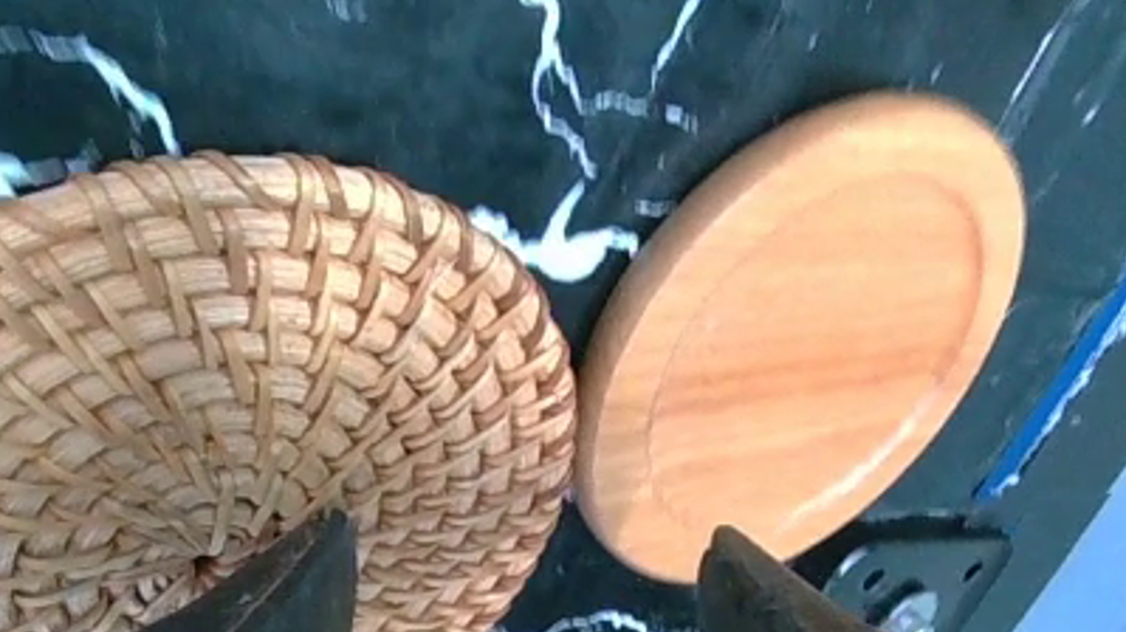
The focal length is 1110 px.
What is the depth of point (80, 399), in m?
0.118
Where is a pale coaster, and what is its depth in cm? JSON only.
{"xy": [800, 328], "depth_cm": 17.4}
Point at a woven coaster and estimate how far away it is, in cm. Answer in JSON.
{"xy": [128, 455], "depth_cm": 12.5}
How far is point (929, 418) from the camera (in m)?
0.208
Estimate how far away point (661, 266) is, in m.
0.153
